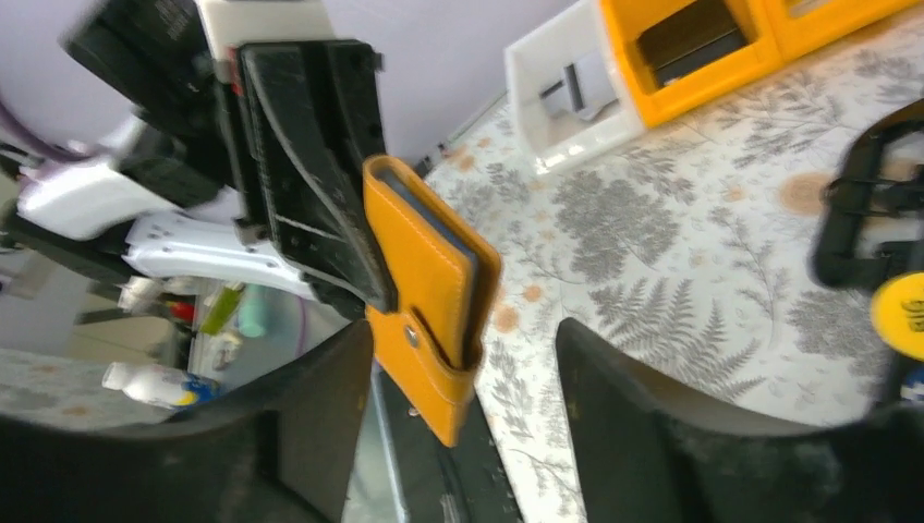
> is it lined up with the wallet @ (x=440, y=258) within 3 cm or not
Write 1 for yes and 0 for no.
1
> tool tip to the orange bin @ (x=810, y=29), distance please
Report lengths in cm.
42.2 cm
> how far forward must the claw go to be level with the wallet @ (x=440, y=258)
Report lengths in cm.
1.8 cm
